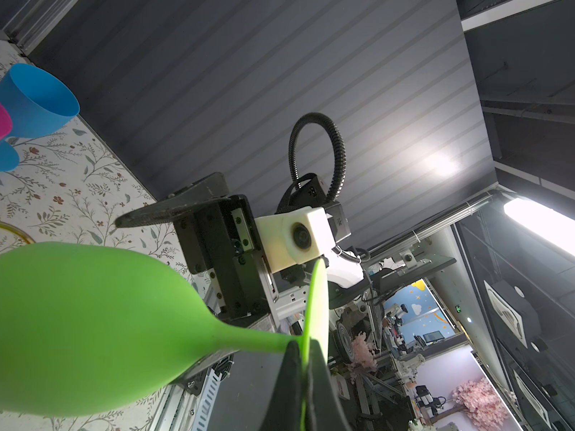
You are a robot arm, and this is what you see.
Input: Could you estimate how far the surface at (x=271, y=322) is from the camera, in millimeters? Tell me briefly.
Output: Measured from the camera, the surface at (x=271, y=322) is 208 mm away.
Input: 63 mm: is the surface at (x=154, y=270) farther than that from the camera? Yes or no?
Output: yes
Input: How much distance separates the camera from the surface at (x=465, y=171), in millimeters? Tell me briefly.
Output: Measured from the camera, the surface at (x=465, y=171) is 727 mm away.
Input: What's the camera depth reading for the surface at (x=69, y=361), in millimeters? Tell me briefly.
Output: The z-distance from the camera to the surface at (x=69, y=361) is 103 mm.
